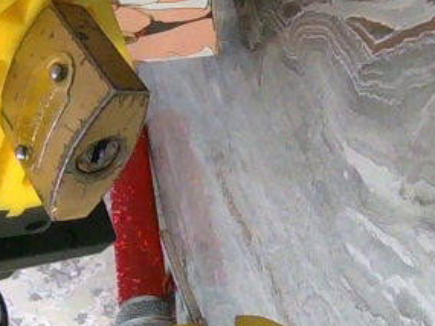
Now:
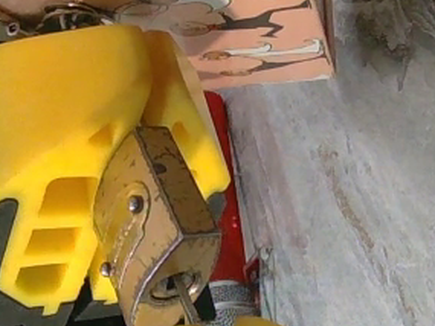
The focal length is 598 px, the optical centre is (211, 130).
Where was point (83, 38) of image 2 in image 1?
moved
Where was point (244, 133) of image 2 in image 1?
[160, 150]
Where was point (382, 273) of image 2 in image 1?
[258, 262]
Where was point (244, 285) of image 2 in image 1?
[163, 299]
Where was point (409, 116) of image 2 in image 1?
[266, 108]
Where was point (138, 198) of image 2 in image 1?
moved
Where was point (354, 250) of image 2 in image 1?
[239, 245]
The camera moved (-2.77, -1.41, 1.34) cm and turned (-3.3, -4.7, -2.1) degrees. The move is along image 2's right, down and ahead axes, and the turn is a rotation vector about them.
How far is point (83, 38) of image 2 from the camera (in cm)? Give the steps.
Same point in image 1: it moved, so can't triangulate
Depth ~ 11.1 cm
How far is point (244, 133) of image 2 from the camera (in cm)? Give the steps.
Same point in image 1: (160, 150)
Lens distortion: small
Corrected for the turn = (160, 150) rotated by (3.3, 4.7, 2.1) degrees = (209, 115)
Shift in x = 209 - 244 = -35 px
Pixels from centre = 209 - 211 = -2 px
Depth = (focal length * move right - pixels from centre * move ahead) / shift = (598 * (-2.77) - (-2) * 1.34) / (-35) = (-1656.46 - (-2.68)) / (-35) = -1653.78 / (-35) = 47.3 cm
